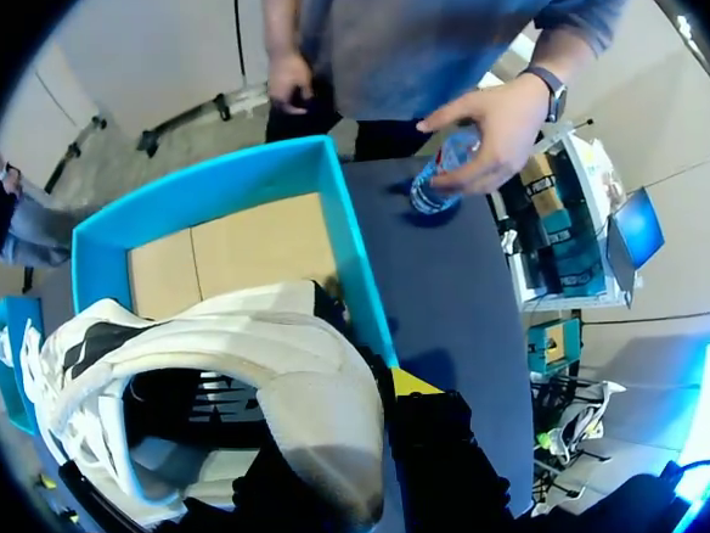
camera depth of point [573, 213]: 84.6 centimeters.
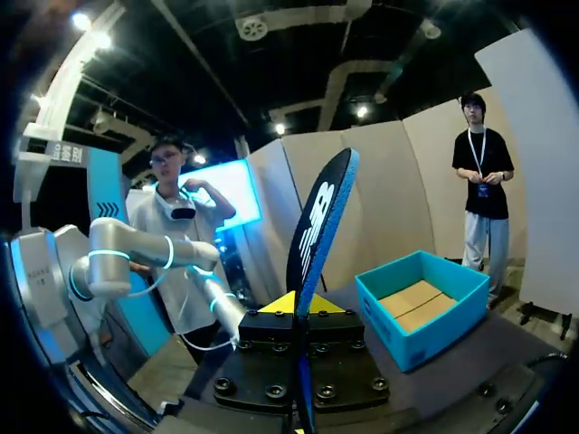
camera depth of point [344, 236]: 188.4 centimeters.
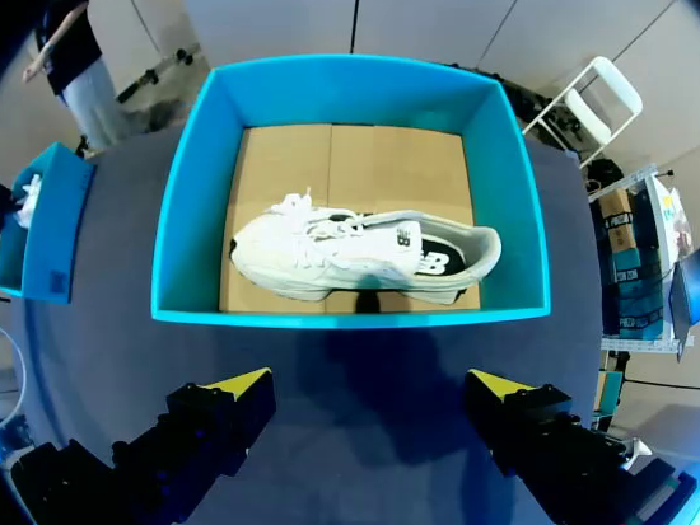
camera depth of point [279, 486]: 28.1 centimeters.
